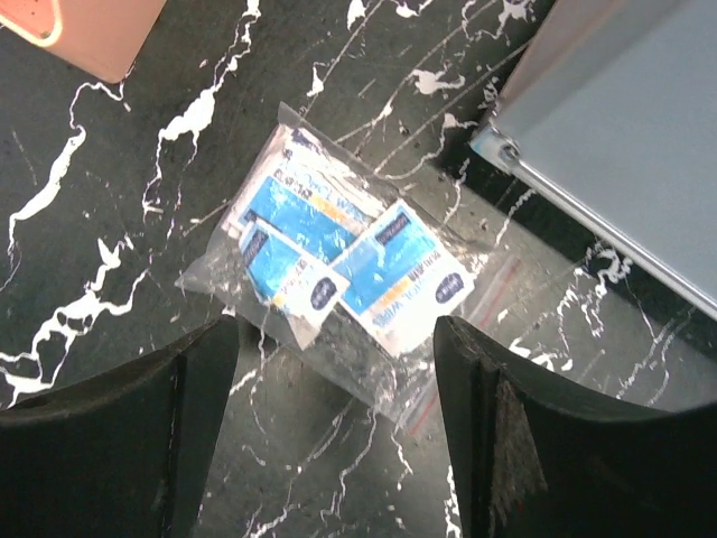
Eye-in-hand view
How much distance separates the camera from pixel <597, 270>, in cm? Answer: Pixel <597, 270> sits about 19.6 centimetres away.
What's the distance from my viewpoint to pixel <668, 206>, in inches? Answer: Looks like 4.6 inches.
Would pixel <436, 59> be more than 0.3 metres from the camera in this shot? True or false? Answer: false
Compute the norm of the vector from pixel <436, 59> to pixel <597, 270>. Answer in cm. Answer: About 11.6 centimetres apart.
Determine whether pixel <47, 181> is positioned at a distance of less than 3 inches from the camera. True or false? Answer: false
